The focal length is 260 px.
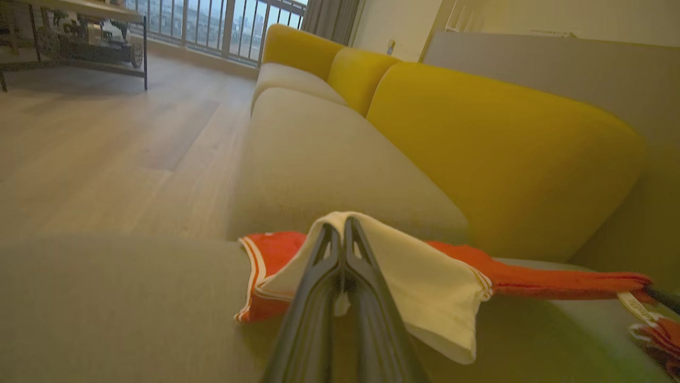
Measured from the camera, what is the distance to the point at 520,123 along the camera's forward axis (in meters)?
0.628

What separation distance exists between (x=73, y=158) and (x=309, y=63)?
2036 millimetres

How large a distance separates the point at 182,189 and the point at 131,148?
38.0 cm

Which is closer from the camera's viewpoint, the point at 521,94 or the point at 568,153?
the point at 568,153

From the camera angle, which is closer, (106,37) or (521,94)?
(521,94)

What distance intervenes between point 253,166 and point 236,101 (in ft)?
6.328

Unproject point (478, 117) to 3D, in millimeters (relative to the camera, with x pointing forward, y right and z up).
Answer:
(745, 403, 248)

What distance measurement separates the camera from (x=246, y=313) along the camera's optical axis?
221 millimetres

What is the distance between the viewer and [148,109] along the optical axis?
146.3cm

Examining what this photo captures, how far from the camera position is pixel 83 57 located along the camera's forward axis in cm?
178.9

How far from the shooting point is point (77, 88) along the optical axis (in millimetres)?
1413

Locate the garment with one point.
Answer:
(425, 277)

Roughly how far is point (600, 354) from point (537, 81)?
938 mm

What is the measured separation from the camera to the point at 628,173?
558 millimetres

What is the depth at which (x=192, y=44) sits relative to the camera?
3056mm

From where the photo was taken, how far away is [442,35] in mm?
1474

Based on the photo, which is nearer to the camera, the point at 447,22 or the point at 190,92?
the point at 447,22

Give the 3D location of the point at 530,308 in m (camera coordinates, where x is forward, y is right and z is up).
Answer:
(0.343, 0.259, -0.143)

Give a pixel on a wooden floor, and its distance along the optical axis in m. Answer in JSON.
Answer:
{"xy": [107, 133], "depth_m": 1.114}
